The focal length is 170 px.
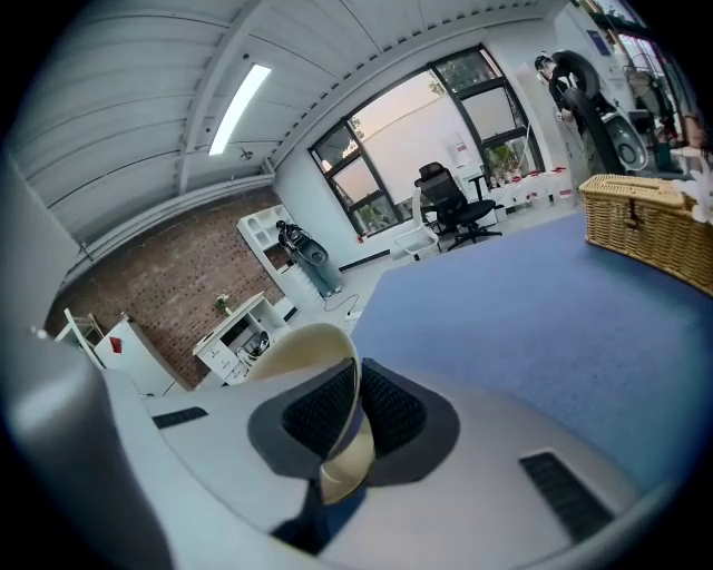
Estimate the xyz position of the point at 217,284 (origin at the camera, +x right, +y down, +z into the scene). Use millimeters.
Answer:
(-2208, 76, 2164)

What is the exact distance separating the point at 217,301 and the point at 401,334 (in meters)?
2.811

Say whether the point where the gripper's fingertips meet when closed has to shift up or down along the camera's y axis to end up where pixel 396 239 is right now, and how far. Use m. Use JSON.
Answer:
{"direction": "up", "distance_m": 0.428}

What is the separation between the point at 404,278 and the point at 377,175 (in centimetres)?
292.2

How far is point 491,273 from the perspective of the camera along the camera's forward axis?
0.266 metres

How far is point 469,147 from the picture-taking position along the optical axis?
1.870 m

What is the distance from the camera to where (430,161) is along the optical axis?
7.379 feet

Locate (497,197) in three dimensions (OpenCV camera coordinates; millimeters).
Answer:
(1909, -1138, 1805)

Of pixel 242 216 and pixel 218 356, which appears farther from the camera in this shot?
pixel 242 216

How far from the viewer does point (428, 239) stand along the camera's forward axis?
151.6 centimetres

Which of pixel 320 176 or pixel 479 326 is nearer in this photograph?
pixel 479 326

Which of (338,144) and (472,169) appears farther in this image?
(338,144)

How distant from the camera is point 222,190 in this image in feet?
6.901

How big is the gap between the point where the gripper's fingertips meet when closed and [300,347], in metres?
0.061

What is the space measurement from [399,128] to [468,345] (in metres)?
3.213

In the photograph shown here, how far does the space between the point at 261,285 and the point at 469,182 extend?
3460 millimetres

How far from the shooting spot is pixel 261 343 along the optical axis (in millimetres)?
2082

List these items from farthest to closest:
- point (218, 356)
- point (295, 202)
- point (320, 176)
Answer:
point (295, 202), point (320, 176), point (218, 356)

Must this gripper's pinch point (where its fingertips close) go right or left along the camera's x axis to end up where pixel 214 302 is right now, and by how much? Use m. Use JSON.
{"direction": "left", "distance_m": 2.191}

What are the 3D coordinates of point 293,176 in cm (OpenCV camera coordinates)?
(-137.1, -214.5, 304.1)

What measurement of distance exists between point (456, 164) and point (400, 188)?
3.515 feet

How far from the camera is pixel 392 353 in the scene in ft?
0.804

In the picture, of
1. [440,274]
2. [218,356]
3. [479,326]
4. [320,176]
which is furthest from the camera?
[320,176]

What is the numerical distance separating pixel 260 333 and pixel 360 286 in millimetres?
1730

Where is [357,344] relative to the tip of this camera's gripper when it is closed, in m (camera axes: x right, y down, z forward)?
(0.002, 0.070, 0.198)

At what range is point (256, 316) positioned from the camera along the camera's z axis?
238.6 centimetres

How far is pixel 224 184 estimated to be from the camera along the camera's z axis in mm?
2075
